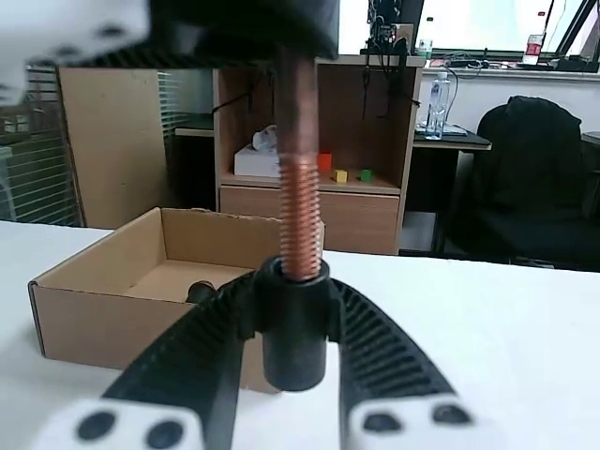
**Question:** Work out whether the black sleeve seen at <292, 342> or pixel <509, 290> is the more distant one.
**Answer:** Pixel <509, 290>

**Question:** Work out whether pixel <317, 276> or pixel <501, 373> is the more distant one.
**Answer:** Pixel <501, 373>

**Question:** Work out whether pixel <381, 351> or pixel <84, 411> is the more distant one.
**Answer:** Pixel <381, 351>

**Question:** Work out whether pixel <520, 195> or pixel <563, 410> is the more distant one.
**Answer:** Pixel <520, 195>

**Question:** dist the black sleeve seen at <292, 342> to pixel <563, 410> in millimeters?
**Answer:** 195 mm

